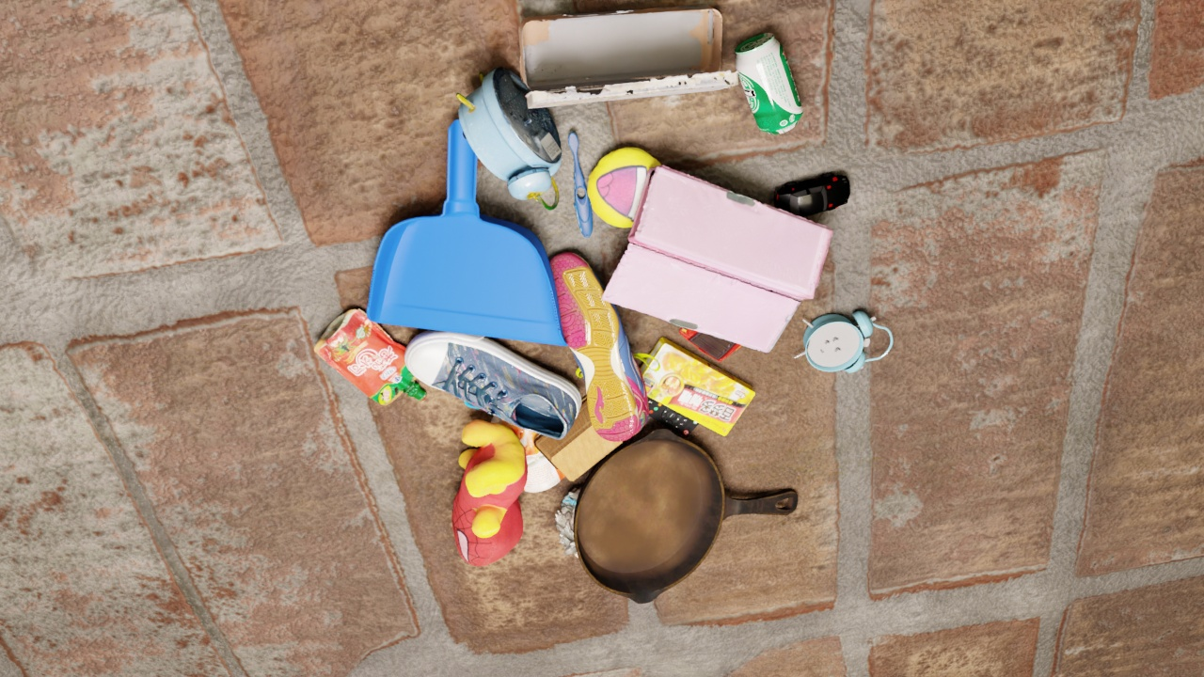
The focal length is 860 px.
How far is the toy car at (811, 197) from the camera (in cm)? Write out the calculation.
Endpoints: (774, 205), (850, 186)
Actual span: about 9.2 cm
Span in pixels = sqrt((850 - 774)^2 + (205 - 186)^2) = 78 px
Distance = focal length * actual span / span in pixels = 860 * 9.2 / 78 = 101.4 cm
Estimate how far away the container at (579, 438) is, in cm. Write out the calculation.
Endpoints: (536, 447), (587, 405)
Actual span: about 8.7 cm
Span in pixels = sqrt((587 - 536)^2 + (447 - 405)^2) = 66 px
Distance = focal length * actual span / span in pixels = 860 * 8.7 / 66 = 113.4 cm
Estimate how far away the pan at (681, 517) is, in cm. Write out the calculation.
Endpoints: (623, 595), (793, 489)
Actual span: about 28.0 cm
Span in pixels = sqrt((793 - 623)^2 + (595 - 489)^2) = 200 px
Distance = focal length * actual span / span in pixels = 860 * 28.0 / 200 = 120.4 cm
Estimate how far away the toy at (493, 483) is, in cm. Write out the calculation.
Endpoints: (492, 421), (481, 566)
Actual span: about 19.4 cm
Span in pixels = sqrt((492 - 481)^2 + (566 - 421)^2) = 145 px
Distance = focal length * actual span / span in pixels = 860 * 19.4 / 145 = 115.1 cm
